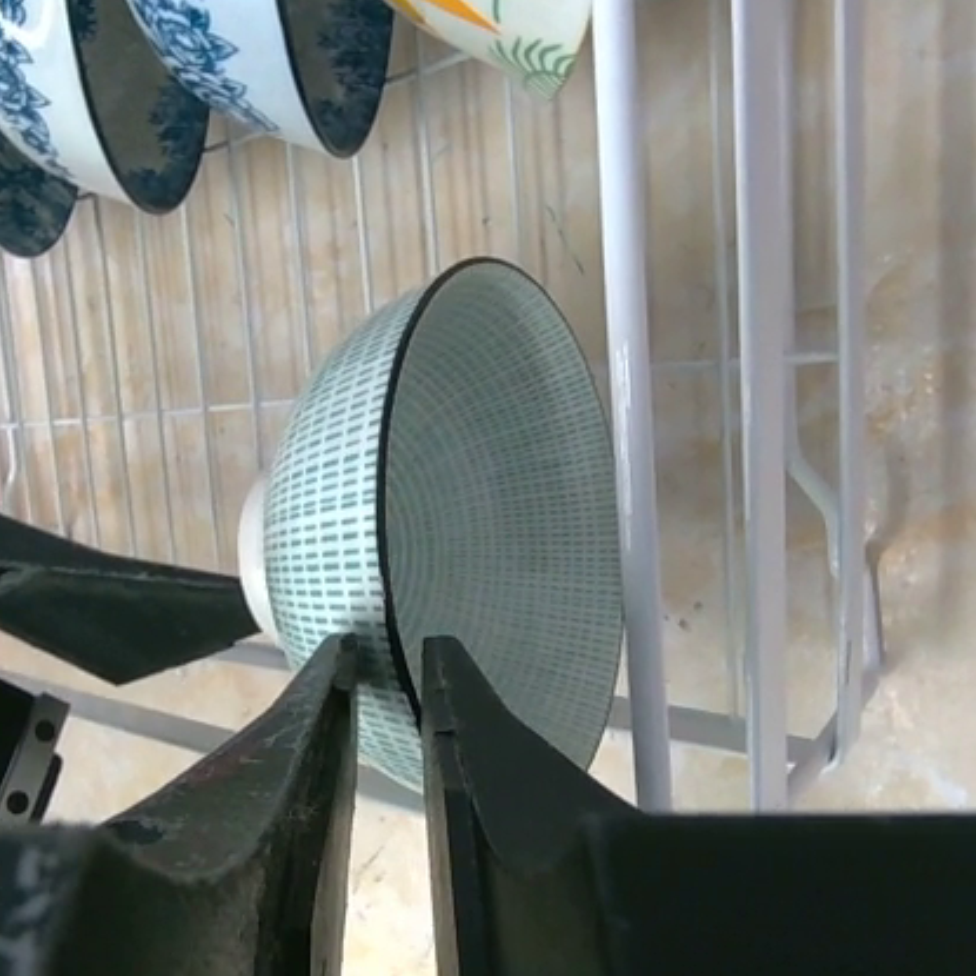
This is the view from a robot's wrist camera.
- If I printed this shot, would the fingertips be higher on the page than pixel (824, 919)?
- yes
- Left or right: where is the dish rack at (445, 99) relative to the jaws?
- right
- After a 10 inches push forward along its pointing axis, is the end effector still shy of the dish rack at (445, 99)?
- no
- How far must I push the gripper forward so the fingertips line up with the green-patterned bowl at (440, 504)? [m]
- approx. 0.05 metres
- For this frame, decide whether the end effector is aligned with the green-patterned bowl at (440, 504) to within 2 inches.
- yes
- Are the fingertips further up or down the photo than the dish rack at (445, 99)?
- down
